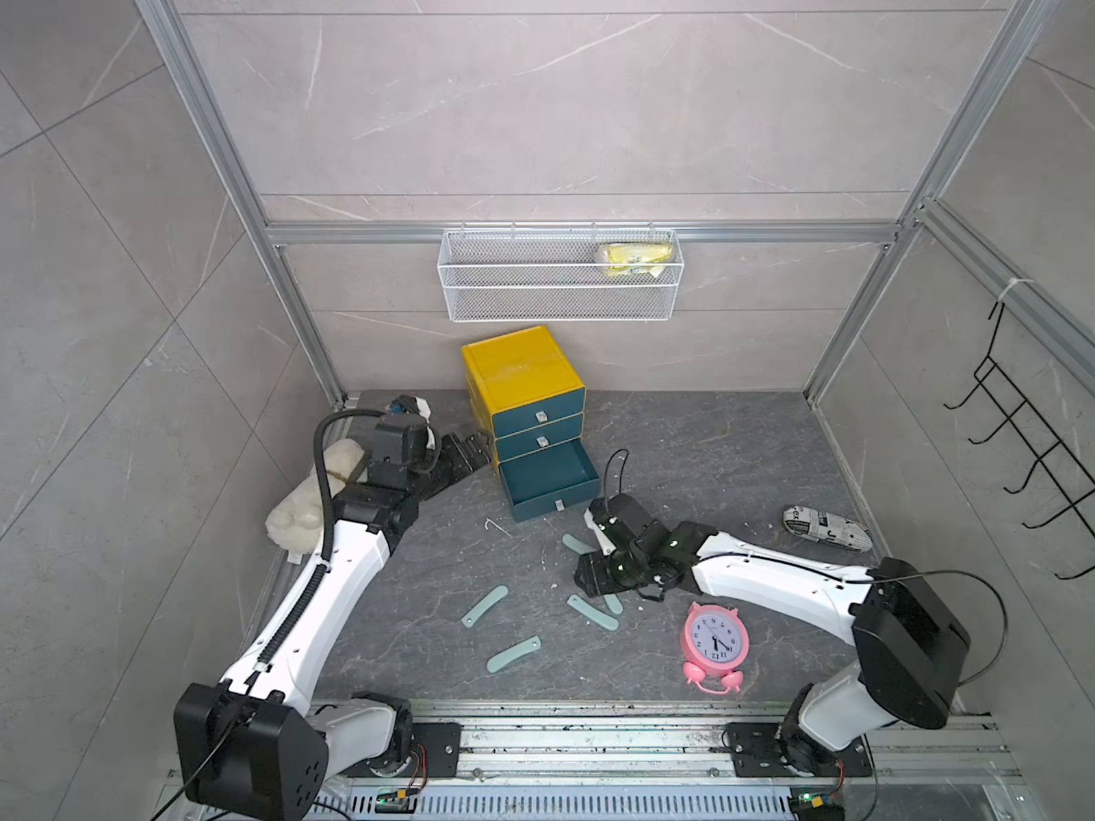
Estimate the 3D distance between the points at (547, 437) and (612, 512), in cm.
35.4
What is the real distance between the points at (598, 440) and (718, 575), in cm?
59.7
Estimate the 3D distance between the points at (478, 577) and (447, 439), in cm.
35.1
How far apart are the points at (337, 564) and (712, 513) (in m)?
0.761
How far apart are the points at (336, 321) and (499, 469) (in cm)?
50.4
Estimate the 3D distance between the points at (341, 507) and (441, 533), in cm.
46.4
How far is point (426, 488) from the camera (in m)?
0.642
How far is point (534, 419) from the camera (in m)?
0.938
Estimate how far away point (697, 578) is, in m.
0.593
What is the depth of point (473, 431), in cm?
71.0
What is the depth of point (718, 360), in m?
1.210
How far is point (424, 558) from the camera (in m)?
0.957
